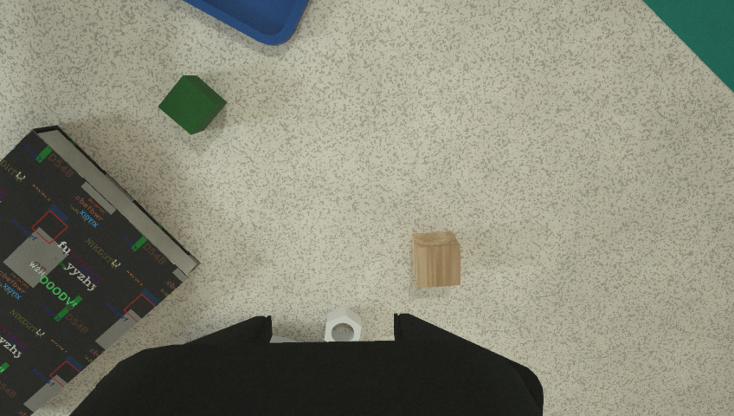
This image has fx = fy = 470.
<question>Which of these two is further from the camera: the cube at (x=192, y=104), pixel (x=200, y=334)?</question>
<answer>Pixel (x=200, y=334).</answer>
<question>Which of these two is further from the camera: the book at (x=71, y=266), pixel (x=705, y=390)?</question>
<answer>Pixel (x=705, y=390).</answer>
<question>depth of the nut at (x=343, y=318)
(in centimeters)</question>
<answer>34.0 cm.</answer>
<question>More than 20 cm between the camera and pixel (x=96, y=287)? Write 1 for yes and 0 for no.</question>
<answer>1</answer>
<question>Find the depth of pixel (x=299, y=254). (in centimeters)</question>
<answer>34.0 cm.</answer>
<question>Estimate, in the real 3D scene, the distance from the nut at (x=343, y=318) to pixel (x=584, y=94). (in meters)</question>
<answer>0.227 m.</answer>
